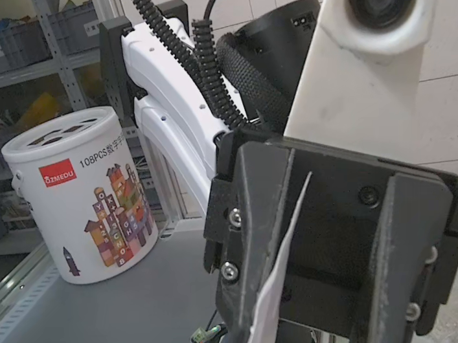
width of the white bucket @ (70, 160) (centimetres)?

Around 16.5 centimetres across.

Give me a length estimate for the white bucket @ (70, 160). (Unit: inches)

around 10.5 inches

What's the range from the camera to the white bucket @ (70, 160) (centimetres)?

It's about 63.3 centimetres away.

